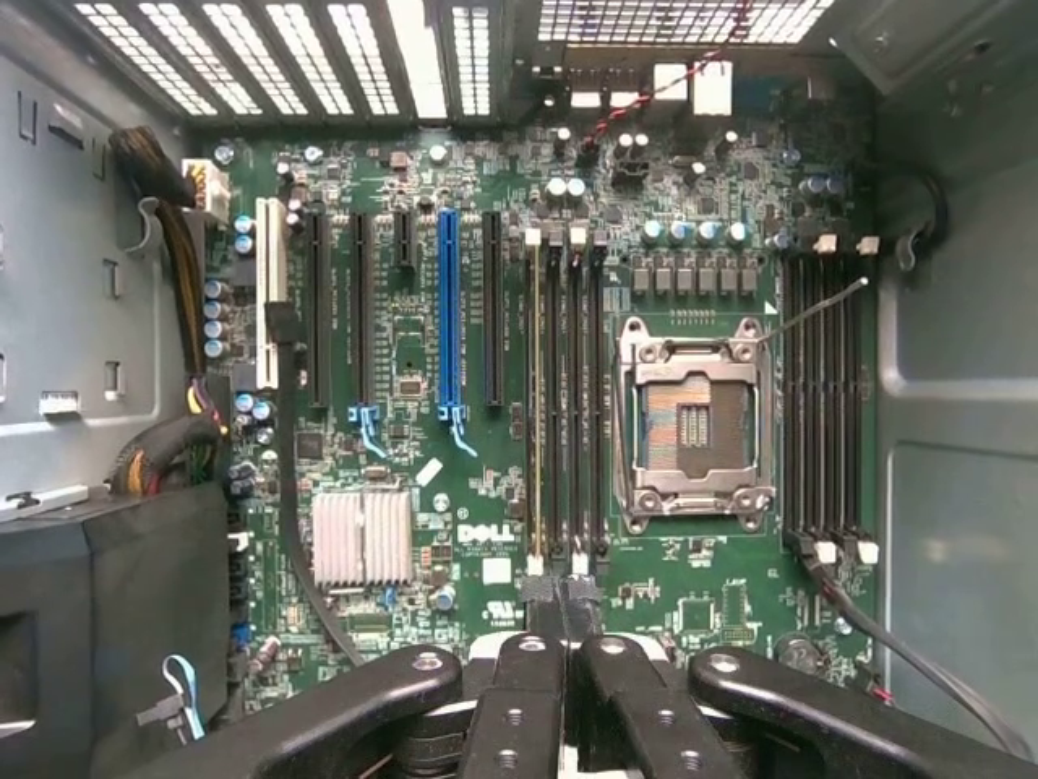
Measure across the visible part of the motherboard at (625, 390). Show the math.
True size ≈ 30.4 cm
Edges: (235, 408), (872, 380)
Size in the image = √((872 - 235)² + (408 - 380)²) = 638 px
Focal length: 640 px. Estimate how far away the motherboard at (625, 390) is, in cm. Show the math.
Depth = focal length · true size / size in the image = 640 · 30.4 / 638 = 30.5 cm
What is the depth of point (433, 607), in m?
0.304
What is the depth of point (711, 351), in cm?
30.5
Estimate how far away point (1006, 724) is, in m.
0.227
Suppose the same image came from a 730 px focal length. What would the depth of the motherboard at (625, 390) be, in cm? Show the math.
Depth = focal length · true size / size in the image = 730 · 30.4 / 638 = 34.8 cm
